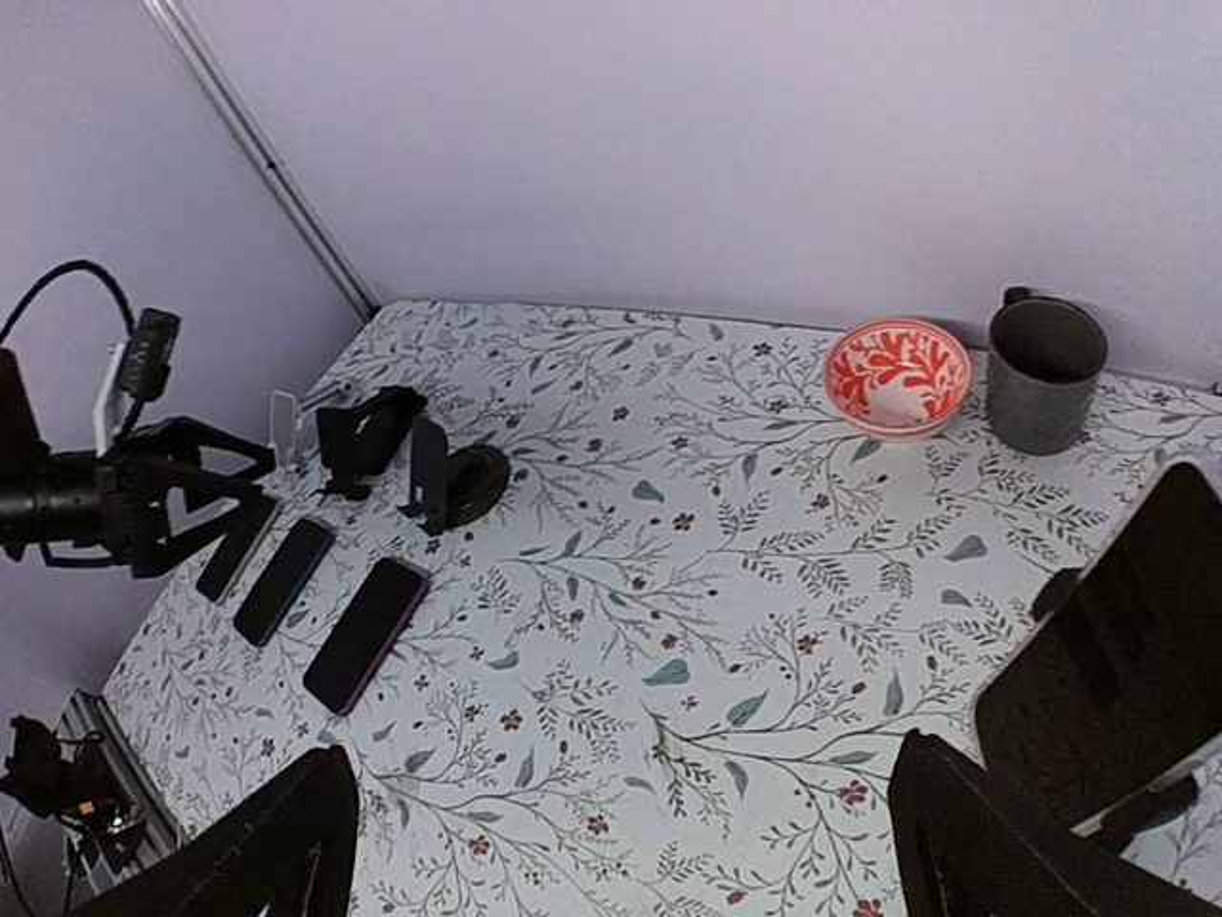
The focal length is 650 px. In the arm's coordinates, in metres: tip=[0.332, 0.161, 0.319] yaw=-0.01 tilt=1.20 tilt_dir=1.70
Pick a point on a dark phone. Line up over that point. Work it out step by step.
Dark phone: at (1104, 705)
Where the gripper would land: (797, 883)
Gap right in the picture ≈ 0.117 m
Gap up in the picture ≈ 0.016 m
Picture right, in the arm's axes = (cos(yaw), sin(yaw)) = (cos(-0.01), sin(-0.01)) = (1.000, -0.010)
Picture up, in the arm's axes = (-sin(yaw), cos(yaw)) = (0.010, 1.000)
Move = gap right × picture right + gap up × picture up = 0.117 × (1.000, -0.010) + 0.016 × (0.010, 1.000) = (0.117, 0.015) m
Goal = tip + move = (0.332, 0.161) + (0.117, 0.015) = (0.449, 0.176) m
Distance to move = √(0.117² + 0.015²) = 0.118 m
Lined up before moving (within 0.02 m)? 0.118 ≥ 0.02, so no
